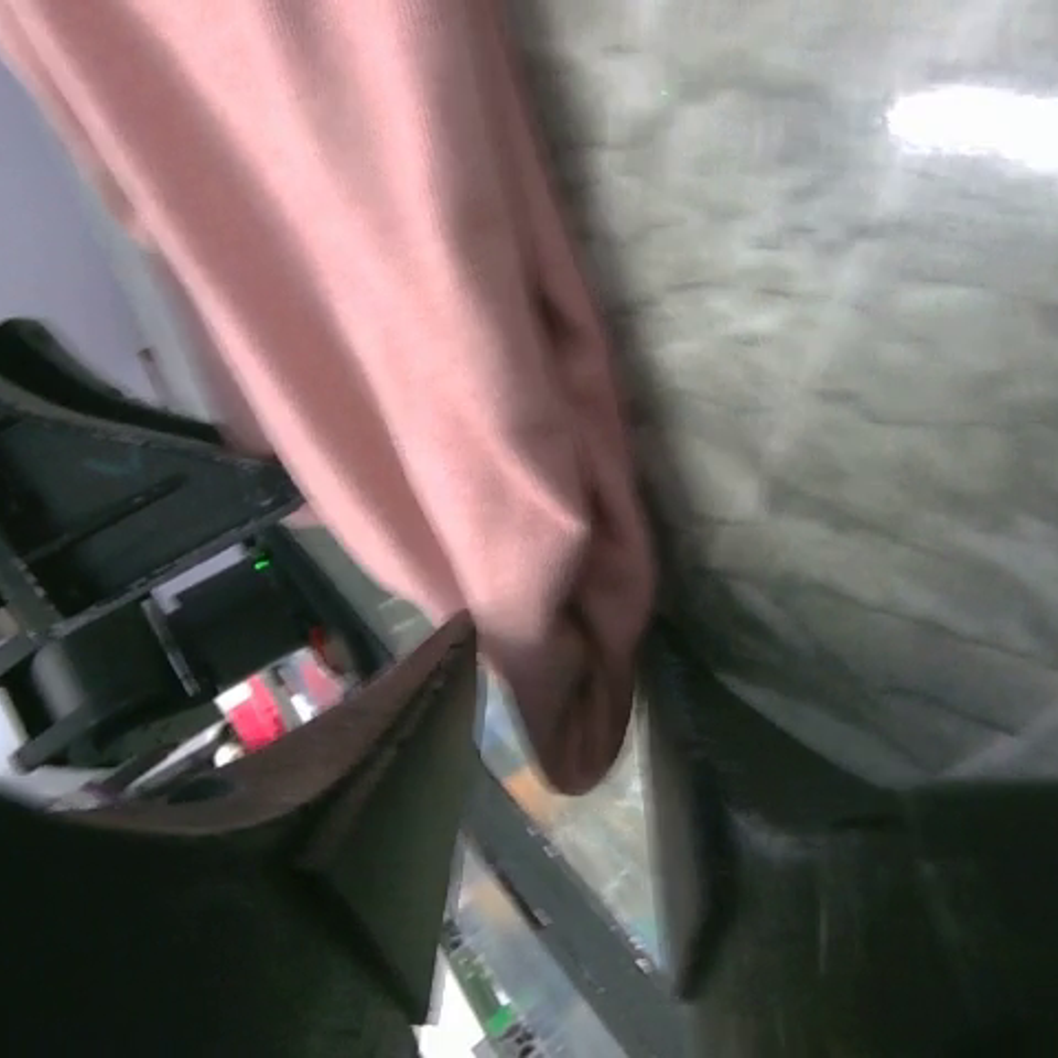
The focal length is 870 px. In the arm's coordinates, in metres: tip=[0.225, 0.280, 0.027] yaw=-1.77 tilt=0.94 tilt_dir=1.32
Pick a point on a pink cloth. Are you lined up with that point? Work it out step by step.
Pink cloth: pixel (325, 164)
Going straight down, the gripper lands at: (559, 631)
Offset right in the picture ≈ -0.043 m
Offset up in the picture ≈ 0.069 m
Picture right, in the arm's axes = (cos(yaw), sin(yaw)) = (cos(-1.77), sin(-1.77)) = (-0.198, -0.980)
Picture up, in the arm's axes = (-sin(yaw), cos(yaw)) = (0.980, -0.198)
Move = offset right * picture right + offset up * picture up = -0.043 * (-0.198, -0.980) + 0.069 * (0.980, -0.198) = (0.076, 0.028) m
Goal = tip + move = (0.225, 0.280) + (0.076, 0.028) = (0.301, 0.308) m
Distance to move = sqrt(0.076^2 + 0.028^2) = 0.081 m
Lined up (within 0.02 m)? 0.081 >= 0.02, so no
